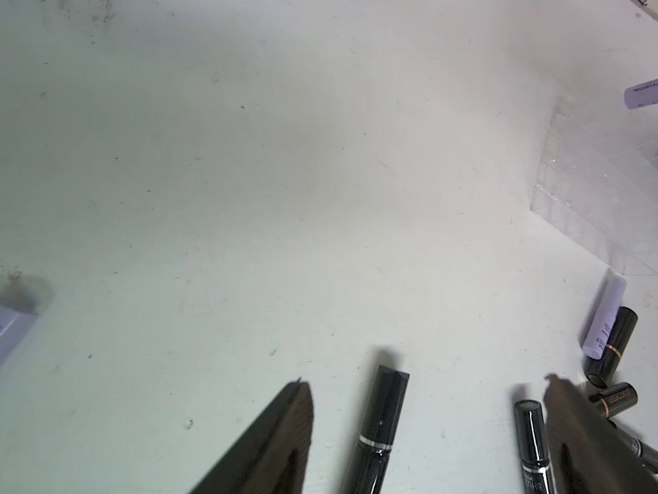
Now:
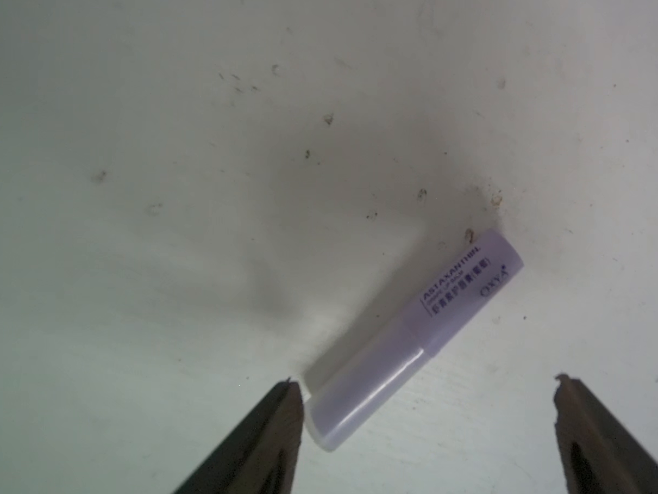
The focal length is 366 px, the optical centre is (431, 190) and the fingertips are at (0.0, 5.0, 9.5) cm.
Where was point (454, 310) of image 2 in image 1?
out of view
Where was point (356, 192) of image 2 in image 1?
out of view
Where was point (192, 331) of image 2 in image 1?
out of view
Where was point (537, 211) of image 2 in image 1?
[70, 268]
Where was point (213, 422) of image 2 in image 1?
out of view
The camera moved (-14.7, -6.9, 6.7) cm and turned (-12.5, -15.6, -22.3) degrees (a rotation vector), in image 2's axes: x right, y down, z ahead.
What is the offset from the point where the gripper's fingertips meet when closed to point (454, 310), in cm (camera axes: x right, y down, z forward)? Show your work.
Same point in image 1: out of view, so can't triangulate
Depth: about 11.4 cm
Right of the camera: about 0.7 cm
Down from the camera: about 3.5 cm
From the fingertips = (right, down, depth) - fingertips = (0.7, 3.5, 11.4) - (0.0, 5.0, 9.5) = (0.7, -1.5, 1.9) cm
Between the fingers? no
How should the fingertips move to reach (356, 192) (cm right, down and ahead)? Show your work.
Same point in image 1: out of view, so can't triangulate
Depth: about 11.6 cm
Right of the camera = (x - centre x) * depth / focal length = (356 - 431) * 11.6 / 366 = -2.4 cm
Down from the camera = (y - centre y) * depth / focal length = (192 - 190) * 11.6 / 366 = 0.1 cm
From the fingertips = (right, down, depth) - fingertips = (-2.4, 0.1, 11.6) - (0.0, 5.0, 9.5) = (-2.4, -4.9, 2.1) cm
Between the fingers? no
